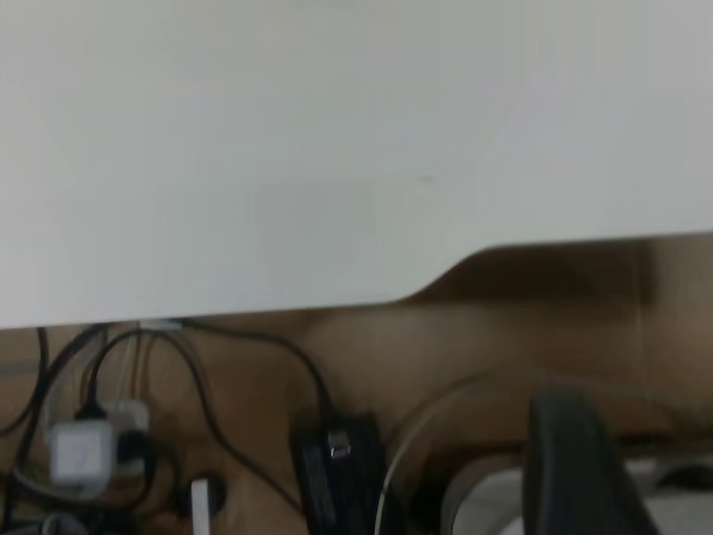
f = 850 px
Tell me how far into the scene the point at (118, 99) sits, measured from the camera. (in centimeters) 42.6 centimeters
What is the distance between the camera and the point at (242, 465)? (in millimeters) 1036 millimeters
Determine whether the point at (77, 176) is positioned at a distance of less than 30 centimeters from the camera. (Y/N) N
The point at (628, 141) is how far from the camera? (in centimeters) 43.0 centimeters
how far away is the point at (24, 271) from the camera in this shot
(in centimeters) 42.2 centimeters
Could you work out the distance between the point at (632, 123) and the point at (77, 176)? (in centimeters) 27.7 centimeters
